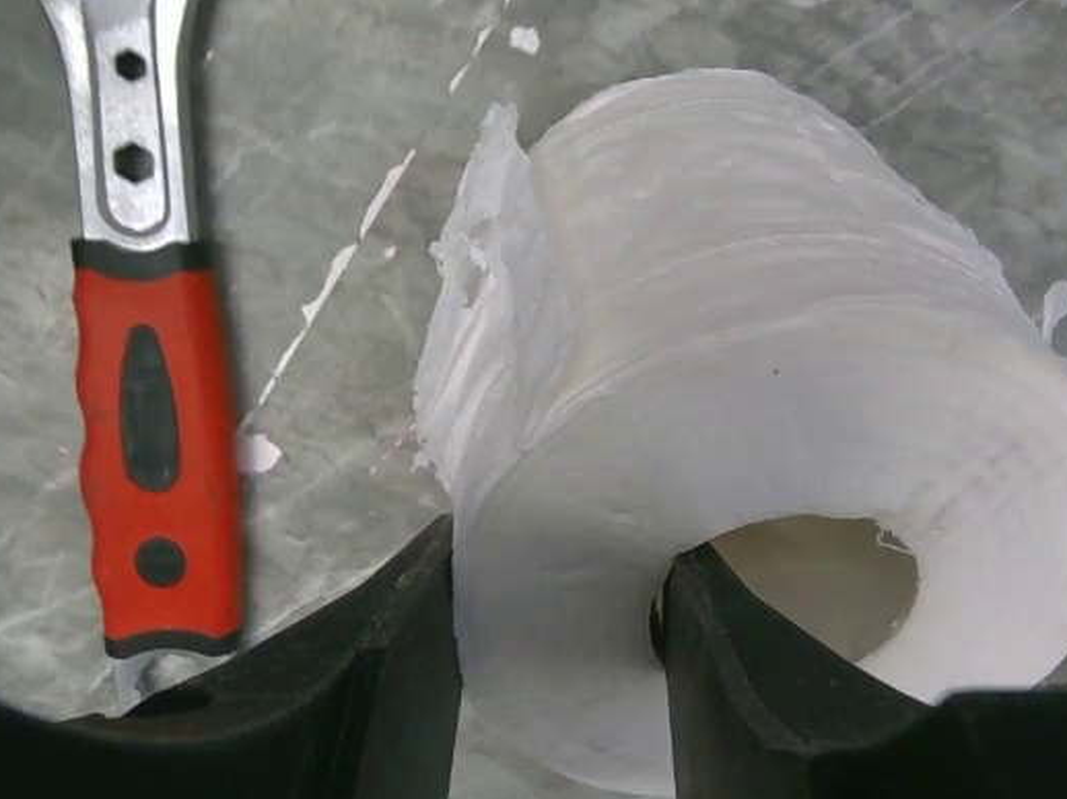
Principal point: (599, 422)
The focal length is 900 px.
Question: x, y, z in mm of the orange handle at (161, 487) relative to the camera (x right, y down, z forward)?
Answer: -107, 16, 218

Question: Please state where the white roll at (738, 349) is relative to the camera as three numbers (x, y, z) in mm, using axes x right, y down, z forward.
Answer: 16, -8, 104

